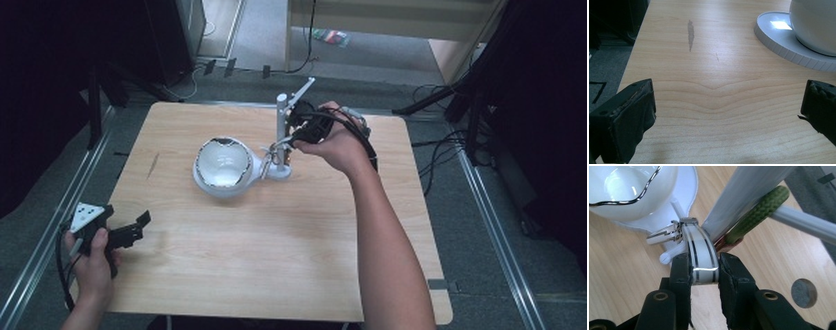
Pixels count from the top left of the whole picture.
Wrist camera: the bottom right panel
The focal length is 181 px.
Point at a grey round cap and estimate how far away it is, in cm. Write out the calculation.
Location: (804, 293)
Edges: (804, 279), (804, 308)
Size in the image = 308 - 279 = 29 px
Real size ≈ 4.9 cm
Depth = focal length · real size / size in the image = 181 · 4.9 / 29 = 30.6 cm
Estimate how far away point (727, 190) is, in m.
0.097
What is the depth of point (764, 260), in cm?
29.8
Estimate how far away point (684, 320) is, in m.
0.079
